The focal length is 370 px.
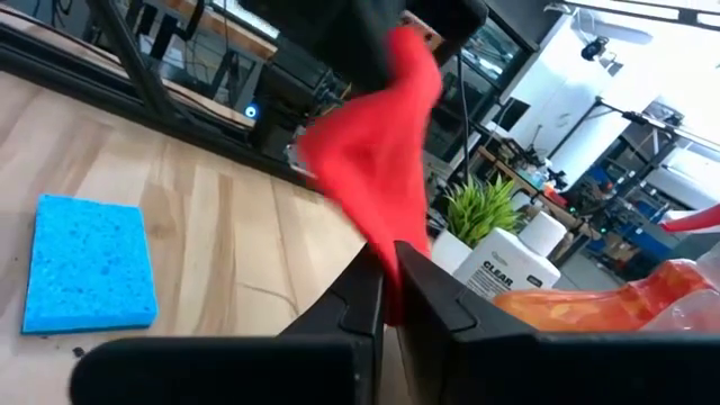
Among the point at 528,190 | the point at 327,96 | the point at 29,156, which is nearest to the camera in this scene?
the point at 29,156

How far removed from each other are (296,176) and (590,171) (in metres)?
4.800

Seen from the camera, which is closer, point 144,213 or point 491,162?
point 144,213

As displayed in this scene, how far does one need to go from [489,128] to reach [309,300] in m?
3.980

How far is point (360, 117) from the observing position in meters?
0.106

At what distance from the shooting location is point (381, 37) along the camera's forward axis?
121mm

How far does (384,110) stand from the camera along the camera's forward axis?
109 mm

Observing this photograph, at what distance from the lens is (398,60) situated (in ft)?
0.397

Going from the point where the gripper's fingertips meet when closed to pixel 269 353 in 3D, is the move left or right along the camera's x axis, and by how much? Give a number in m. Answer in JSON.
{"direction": "left", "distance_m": 0.019}

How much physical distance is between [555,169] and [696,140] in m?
1.768

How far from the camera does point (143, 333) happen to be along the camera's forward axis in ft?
0.747

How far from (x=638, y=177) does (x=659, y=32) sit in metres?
1.545

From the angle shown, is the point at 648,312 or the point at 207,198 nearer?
the point at 648,312

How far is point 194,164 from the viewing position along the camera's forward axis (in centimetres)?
42.0

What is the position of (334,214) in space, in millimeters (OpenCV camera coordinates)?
(-35, 16, 523)

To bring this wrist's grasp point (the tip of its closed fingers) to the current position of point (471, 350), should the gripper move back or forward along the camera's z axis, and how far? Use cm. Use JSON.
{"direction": "back", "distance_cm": 5.7}

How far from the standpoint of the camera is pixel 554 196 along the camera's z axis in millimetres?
3450

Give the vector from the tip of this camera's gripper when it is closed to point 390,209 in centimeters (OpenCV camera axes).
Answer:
(-0.1, -1.6, 0.4)

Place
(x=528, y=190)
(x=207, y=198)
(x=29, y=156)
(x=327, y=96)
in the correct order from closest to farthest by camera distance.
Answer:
1. (x=29, y=156)
2. (x=207, y=198)
3. (x=327, y=96)
4. (x=528, y=190)

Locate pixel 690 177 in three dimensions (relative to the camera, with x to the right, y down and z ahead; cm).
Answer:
(367.3, -28.5, 402.5)

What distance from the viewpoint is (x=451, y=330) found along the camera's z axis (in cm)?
6.0

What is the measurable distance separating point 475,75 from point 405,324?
16.819 ft

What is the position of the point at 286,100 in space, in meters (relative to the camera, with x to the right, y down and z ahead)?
(-0.092, -0.129, 0.461)

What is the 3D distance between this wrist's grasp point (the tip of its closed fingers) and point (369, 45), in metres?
0.070

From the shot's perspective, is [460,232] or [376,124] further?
[460,232]

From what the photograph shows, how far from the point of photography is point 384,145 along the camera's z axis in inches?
4.32

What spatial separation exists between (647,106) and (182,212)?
5.258m
